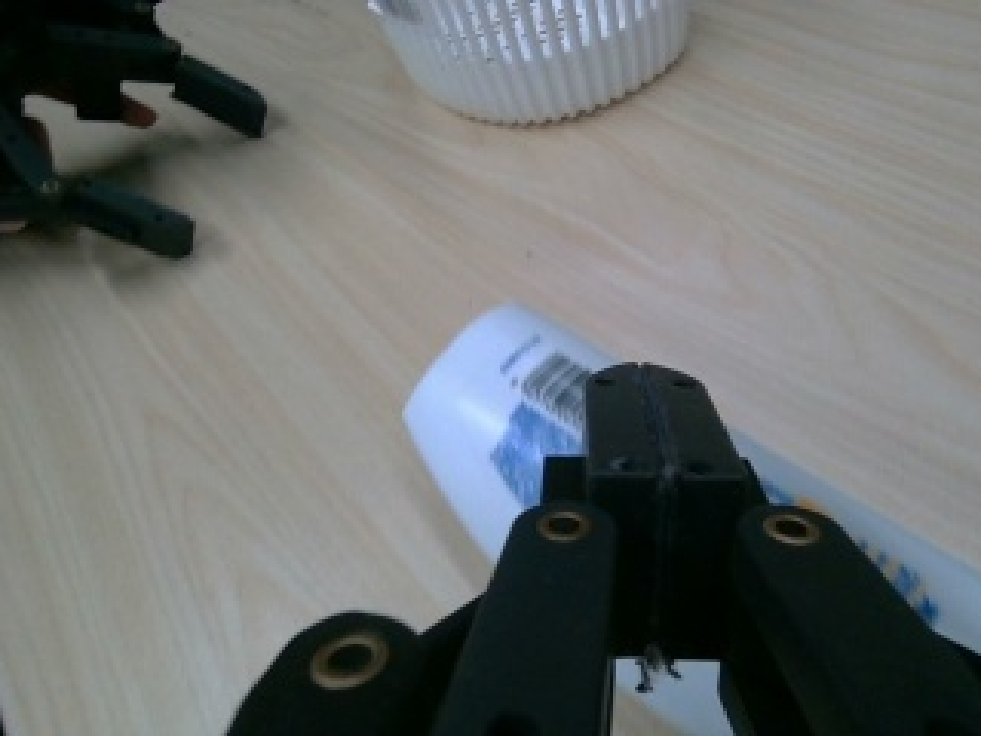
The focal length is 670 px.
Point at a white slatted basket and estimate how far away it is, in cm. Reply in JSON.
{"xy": [525, 62], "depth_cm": 25.9}
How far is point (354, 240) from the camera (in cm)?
26.9
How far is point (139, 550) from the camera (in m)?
0.204
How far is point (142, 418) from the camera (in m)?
0.237
